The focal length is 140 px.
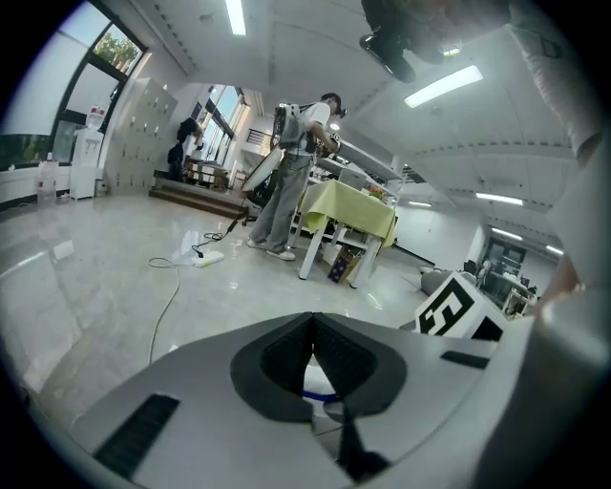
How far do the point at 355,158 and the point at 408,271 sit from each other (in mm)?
2716

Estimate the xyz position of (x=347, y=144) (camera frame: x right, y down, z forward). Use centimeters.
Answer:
(66.4, -172.2, 215.9)

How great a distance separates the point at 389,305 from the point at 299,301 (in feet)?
2.819

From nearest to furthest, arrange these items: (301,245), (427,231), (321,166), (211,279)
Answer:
(211,279)
(301,245)
(321,166)
(427,231)

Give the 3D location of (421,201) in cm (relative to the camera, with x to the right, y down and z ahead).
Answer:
(471.4, -178.0, 501.4)

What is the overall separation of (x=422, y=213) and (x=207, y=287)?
23.430ft

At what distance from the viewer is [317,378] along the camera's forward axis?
0.342m

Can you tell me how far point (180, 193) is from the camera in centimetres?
202.6

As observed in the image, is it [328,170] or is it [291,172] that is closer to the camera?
[291,172]

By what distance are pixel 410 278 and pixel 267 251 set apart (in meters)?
2.602

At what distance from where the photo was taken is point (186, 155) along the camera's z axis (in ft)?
9.513

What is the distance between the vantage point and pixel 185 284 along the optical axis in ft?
1.894

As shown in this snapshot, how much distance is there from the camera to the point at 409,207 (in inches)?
225.21

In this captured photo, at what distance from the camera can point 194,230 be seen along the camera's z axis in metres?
1.179

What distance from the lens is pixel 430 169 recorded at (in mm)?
3074

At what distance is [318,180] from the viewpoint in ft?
7.507

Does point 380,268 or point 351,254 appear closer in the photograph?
point 351,254
